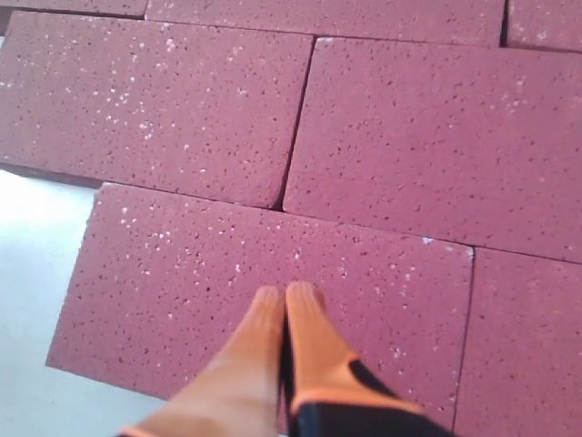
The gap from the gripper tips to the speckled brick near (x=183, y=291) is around 16.6 cm.
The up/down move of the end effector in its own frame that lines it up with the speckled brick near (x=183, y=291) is 7.5 cm down.
